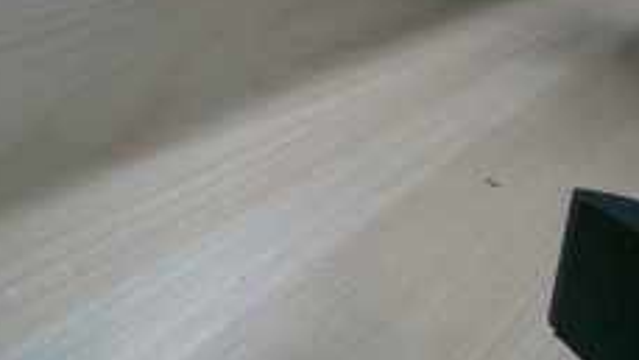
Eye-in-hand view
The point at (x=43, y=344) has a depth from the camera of 11cm.
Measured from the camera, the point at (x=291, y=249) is 15cm away.
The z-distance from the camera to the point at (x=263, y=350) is 13cm.
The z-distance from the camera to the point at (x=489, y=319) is 15cm.
